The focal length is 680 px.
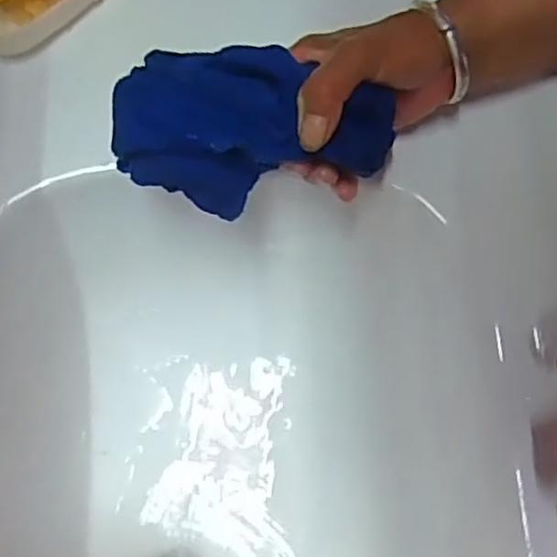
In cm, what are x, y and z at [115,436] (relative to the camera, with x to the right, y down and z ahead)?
(-11.5, 11.0, 47.9)

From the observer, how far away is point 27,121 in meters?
0.42

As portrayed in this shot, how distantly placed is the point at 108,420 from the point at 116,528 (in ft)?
0.24

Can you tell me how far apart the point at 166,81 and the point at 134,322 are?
19.3cm

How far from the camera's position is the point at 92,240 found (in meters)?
0.44

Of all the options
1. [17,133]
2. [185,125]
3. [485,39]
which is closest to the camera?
[185,125]

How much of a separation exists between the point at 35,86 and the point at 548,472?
0.38 meters

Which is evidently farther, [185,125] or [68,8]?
[68,8]

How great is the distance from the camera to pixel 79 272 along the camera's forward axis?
445 millimetres

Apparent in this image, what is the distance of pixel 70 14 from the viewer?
0.42 meters

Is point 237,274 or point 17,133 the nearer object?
point 17,133

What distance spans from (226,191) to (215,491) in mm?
241

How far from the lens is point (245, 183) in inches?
13.64

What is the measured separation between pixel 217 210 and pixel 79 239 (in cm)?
13.0

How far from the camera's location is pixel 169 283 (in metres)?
0.46

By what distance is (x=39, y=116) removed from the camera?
421 mm

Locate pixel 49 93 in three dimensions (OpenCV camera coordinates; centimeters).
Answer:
(-14.8, -11.9, 42.5)

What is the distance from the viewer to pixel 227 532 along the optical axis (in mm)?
485

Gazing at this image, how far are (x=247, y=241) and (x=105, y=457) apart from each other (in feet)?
0.59

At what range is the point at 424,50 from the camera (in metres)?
0.35

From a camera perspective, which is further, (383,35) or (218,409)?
(218,409)

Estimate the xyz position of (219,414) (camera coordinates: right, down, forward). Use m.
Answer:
(-0.043, 0.096, 0.488)

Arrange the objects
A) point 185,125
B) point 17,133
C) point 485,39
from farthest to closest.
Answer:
point 17,133, point 485,39, point 185,125
